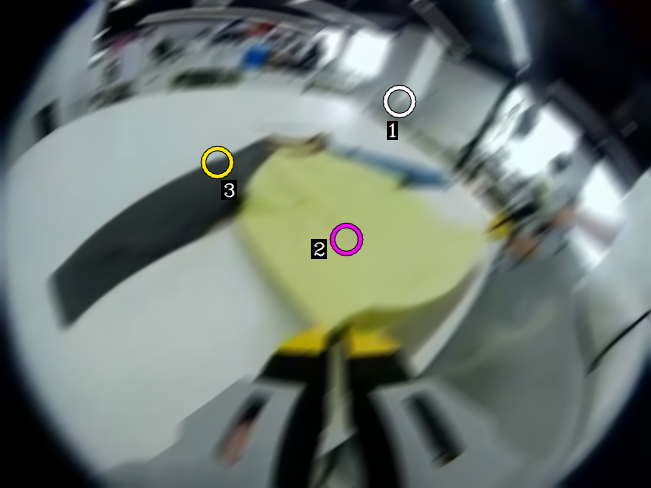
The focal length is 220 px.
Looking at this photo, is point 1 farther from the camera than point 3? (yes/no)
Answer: Yes
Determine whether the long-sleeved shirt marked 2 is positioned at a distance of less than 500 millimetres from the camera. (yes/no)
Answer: Yes
